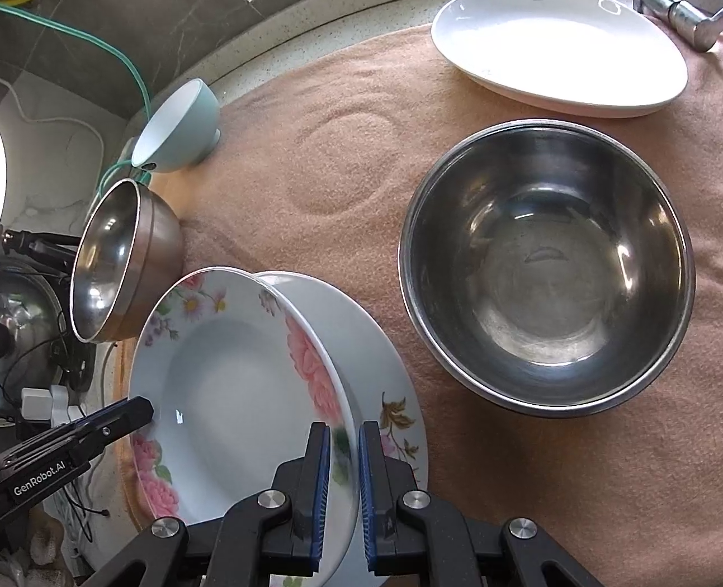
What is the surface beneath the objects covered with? The surface is covered with a soft, brownish-pink cloth.
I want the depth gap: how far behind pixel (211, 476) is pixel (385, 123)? roughly 4.1 centimeters
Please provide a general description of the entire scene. Several dishes are arranged on a cloth-covered counter, including a large metal bowl, a smaller metal bowl, a pale blue bowl, a white dish and plates with floral decoration. A black gripper extends from the lower edge, with its jaws at the rim of a floral plate. Cables and other equipment are visible on the left.
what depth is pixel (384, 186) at roughly 20.2 centimeters
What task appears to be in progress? The gripper appears to be grasping or handling a plate by its rim.
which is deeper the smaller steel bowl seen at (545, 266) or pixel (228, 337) pixel (228, 337)
